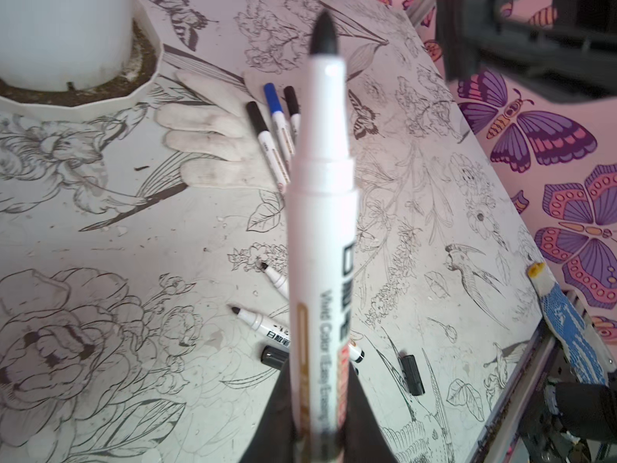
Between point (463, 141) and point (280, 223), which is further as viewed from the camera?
point (463, 141)

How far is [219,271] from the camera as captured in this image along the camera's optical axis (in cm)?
22.4

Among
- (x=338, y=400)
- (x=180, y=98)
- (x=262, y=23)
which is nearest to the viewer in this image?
(x=338, y=400)

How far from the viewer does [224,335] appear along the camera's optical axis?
210 mm

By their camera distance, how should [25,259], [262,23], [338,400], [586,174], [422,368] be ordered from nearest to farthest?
[338,400], [25,259], [422,368], [262,23], [586,174]

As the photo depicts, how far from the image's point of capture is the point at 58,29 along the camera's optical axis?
170 mm

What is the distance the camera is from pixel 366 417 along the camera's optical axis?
0.066 metres

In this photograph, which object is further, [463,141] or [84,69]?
[463,141]

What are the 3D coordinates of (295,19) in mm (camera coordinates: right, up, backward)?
(-20, 309, -401)

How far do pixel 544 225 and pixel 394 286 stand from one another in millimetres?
506

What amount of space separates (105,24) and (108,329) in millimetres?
200

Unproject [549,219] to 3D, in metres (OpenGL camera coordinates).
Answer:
(0.540, 0.026, -0.558)

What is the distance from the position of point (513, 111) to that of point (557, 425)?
0.557 m

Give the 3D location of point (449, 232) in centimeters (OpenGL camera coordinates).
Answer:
(22.6, -0.2, -40.7)

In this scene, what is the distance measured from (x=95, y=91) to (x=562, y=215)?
0.797 metres

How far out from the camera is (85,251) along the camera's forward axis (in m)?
0.187

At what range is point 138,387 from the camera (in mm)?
177

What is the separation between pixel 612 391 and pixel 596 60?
1.412ft

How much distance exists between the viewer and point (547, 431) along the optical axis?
33.6 centimetres

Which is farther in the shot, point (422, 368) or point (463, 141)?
point (463, 141)

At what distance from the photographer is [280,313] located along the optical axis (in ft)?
0.776

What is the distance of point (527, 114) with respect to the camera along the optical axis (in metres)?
0.544

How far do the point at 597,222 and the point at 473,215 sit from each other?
0.286m
